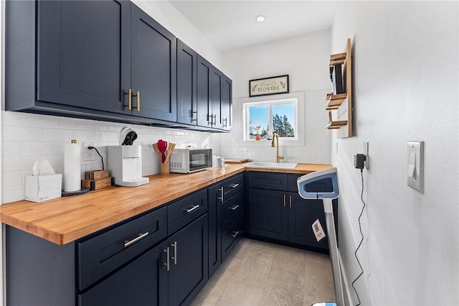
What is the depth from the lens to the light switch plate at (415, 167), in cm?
54.9
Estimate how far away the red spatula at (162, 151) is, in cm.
212.3
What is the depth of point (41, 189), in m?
1.137
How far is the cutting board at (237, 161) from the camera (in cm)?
323.4
